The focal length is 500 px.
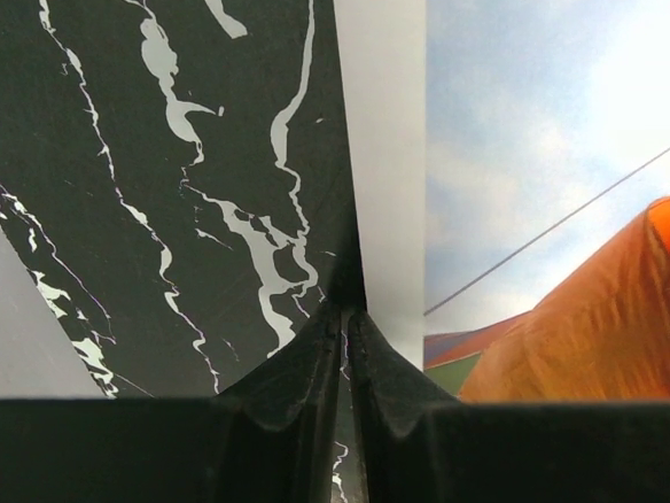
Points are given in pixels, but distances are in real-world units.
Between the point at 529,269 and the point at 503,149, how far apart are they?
0.107 feet

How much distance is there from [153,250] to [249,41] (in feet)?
0.26

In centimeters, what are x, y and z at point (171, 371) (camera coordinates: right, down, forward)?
(-6.6, 4.8, 20.1)

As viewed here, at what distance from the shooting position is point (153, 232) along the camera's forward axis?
0.490ft

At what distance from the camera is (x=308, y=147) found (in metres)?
0.12

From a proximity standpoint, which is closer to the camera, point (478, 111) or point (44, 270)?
point (478, 111)

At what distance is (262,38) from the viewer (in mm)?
102

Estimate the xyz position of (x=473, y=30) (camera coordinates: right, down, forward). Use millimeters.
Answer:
(25, -40, 88)

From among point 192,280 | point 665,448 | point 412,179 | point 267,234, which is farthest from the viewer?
point 192,280

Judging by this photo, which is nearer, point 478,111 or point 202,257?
point 478,111

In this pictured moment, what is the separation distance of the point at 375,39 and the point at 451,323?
0.255 ft

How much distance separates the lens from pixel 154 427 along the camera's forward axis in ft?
0.11

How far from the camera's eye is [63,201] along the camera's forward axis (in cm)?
15.1

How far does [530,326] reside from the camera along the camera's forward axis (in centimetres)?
13.0

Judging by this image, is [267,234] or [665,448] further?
[267,234]

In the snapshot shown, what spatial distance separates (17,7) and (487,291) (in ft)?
0.42

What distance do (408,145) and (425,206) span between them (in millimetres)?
16

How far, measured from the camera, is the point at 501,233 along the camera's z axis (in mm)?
114

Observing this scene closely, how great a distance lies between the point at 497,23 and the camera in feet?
0.28

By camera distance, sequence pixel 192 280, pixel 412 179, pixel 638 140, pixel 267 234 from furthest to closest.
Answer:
pixel 192 280 > pixel 267 234 > pixel 412 179 > pixel 638 140

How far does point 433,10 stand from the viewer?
88mm

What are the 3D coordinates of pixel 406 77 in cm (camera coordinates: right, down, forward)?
(1.4, -3.4, 9.8)

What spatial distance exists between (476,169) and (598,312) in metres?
0.05
